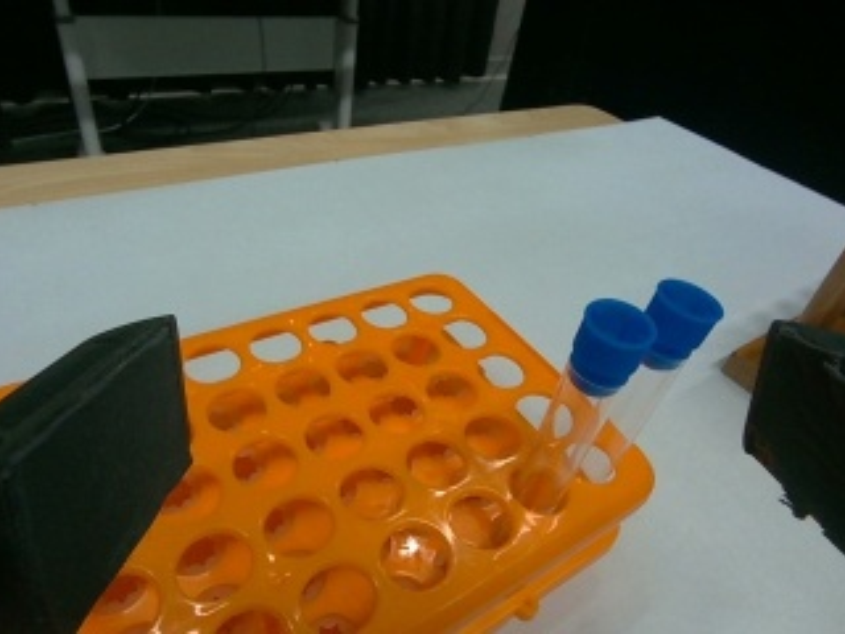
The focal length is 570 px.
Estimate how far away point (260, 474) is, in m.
0.171
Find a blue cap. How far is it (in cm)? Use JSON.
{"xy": [616, 336], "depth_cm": 12.8}
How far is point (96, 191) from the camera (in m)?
0.385
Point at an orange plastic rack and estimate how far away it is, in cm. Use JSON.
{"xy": [344, 524], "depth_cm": 15.3}
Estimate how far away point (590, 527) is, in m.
0.167
